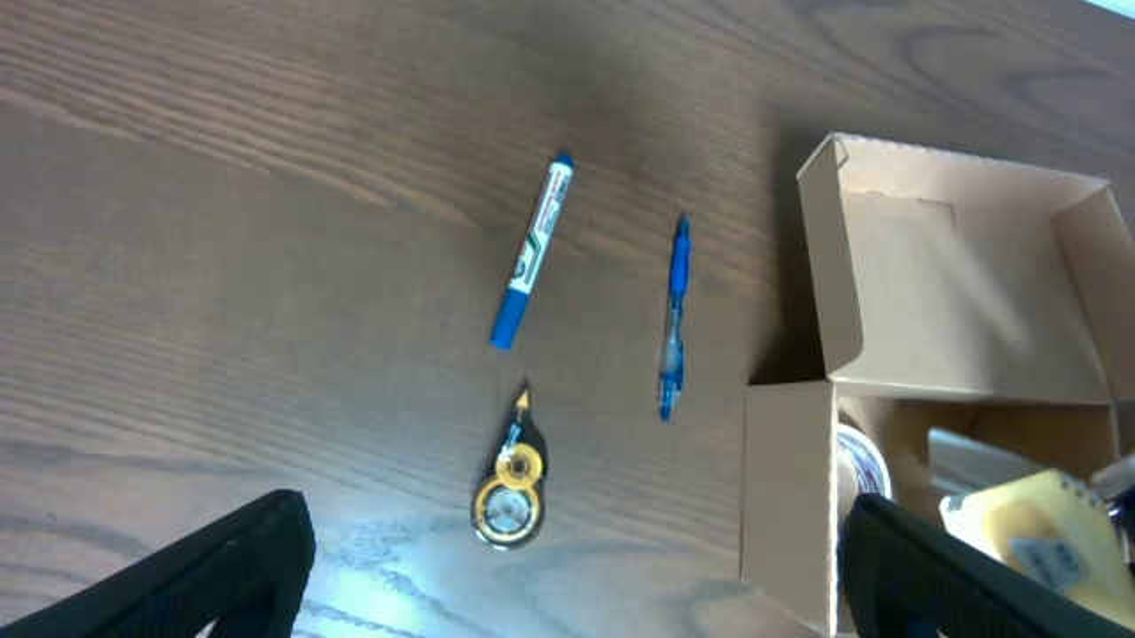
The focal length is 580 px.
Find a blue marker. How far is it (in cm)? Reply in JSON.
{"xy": [515, 302], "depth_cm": 37.8}
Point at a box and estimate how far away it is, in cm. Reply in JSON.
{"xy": [970, 248], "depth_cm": 35.2}
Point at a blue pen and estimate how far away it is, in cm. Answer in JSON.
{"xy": [671, 373], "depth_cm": 39.8}
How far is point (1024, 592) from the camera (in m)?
0.063
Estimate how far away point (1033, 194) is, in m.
0.354
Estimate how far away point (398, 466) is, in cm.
36.2
